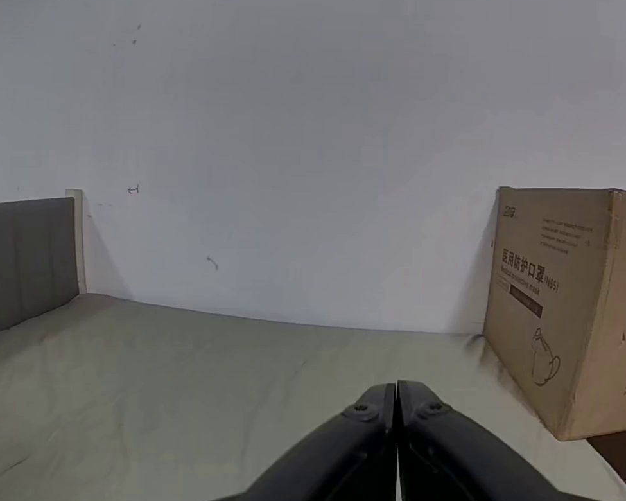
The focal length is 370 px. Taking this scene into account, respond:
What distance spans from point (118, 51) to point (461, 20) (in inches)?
49.11

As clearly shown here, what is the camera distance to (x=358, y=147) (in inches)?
42.62

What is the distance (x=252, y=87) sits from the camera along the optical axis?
110.3 centimetres

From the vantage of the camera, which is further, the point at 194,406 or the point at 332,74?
the point at 332,74

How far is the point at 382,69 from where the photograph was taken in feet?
3.374

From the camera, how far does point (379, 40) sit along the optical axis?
1.014m

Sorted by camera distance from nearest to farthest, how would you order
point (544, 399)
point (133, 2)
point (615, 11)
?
point (544, 399), point (615, 11), point (133, 2)

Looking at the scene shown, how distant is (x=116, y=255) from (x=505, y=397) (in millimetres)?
1336

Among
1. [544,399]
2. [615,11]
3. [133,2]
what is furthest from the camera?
[133,2]

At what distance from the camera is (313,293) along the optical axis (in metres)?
1.180

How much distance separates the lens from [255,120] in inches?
44.03

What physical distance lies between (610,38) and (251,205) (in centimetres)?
142.0

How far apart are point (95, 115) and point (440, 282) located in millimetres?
1394

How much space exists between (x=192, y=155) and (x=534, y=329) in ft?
3.703

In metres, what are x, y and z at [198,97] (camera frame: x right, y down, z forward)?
(-0.404, -0.495, 1.135)

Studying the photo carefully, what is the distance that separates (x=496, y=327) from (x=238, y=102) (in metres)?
1.070

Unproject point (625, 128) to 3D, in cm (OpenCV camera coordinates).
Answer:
(108.3, -43.5, 90.4)

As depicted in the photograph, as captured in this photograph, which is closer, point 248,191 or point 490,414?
point 490,414

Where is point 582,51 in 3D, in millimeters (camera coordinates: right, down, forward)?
(895, -702, 888)

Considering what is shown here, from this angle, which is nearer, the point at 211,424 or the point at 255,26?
the point at 211,424

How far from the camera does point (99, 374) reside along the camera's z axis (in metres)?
0.748

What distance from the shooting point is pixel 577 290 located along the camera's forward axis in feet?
1.794

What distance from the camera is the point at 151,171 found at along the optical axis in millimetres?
1202
